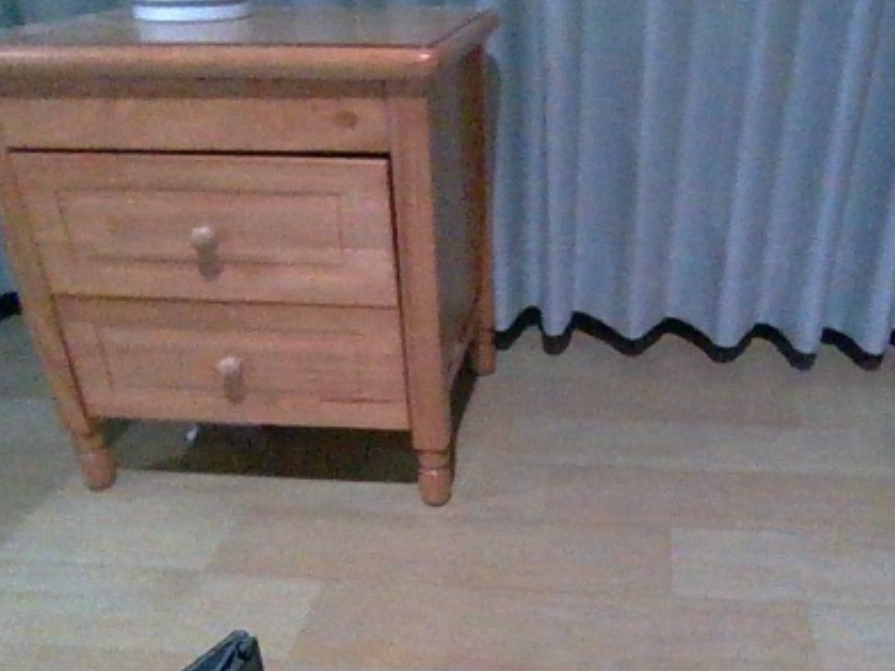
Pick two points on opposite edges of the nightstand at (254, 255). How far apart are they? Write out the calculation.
Physical span ≈ 53.5 cm
Edges: (11, 253), (490, 257)
Span in the image = sqrt((490 - 11)^2 + (257 - 253)^2) = 479 px
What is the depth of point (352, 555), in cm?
100.5
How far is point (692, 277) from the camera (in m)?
1.264
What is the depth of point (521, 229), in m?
1.236
